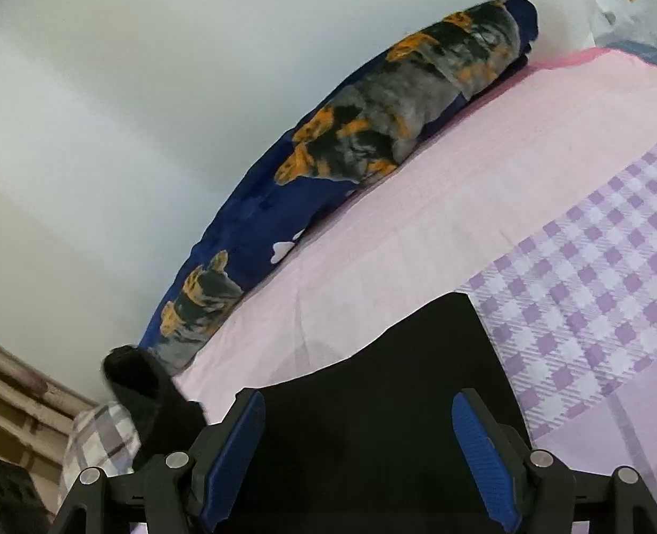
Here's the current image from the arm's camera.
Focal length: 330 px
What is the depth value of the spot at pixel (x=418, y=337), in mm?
About 224 millimeters from the camera.
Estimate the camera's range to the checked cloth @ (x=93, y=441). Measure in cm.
Around 65.8 centimeters.
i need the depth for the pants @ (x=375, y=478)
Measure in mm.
It's 180 millimeters away.
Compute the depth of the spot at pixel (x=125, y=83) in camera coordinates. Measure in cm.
Depth: 42.3 centimeters.
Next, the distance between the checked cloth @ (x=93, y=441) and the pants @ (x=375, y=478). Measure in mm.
It's about 921 millimeters.
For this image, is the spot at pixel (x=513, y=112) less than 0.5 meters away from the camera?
yes
